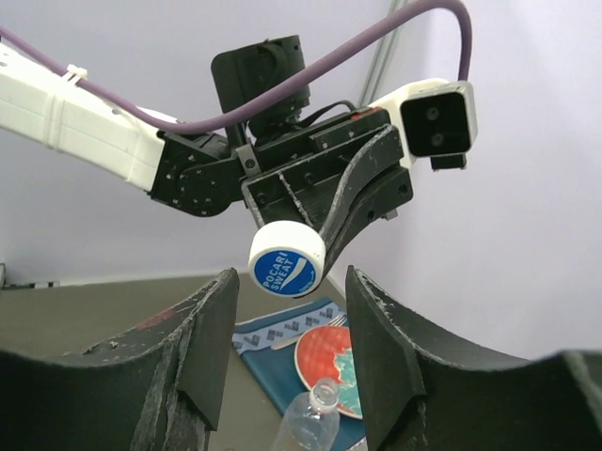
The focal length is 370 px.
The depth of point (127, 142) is 294 mm.
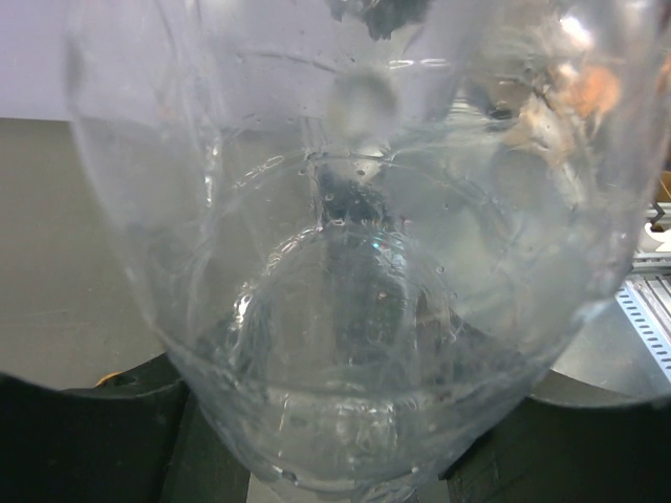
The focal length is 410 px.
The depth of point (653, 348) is 598 mm.
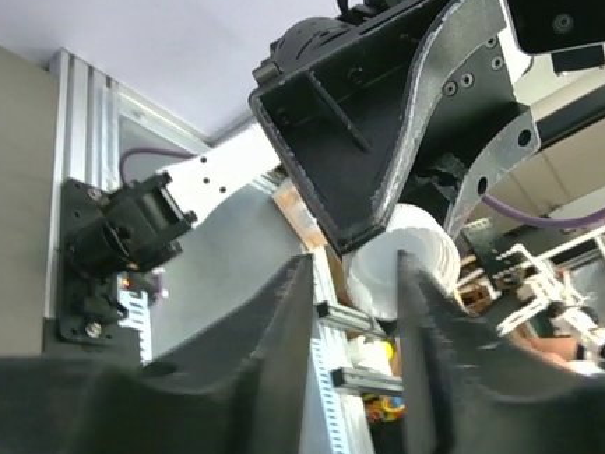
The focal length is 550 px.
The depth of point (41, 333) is 560 mm.
